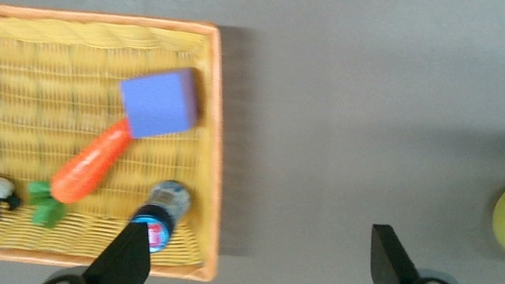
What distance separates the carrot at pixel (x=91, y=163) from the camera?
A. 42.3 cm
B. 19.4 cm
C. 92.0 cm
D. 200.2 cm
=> A
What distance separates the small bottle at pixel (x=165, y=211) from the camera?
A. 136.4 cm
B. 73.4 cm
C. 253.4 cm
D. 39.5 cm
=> D
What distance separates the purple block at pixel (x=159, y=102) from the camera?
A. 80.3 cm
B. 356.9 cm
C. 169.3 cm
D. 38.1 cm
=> D
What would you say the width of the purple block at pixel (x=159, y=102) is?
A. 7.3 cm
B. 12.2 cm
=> A
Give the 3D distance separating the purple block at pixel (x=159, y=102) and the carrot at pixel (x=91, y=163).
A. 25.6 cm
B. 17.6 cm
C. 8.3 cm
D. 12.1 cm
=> D
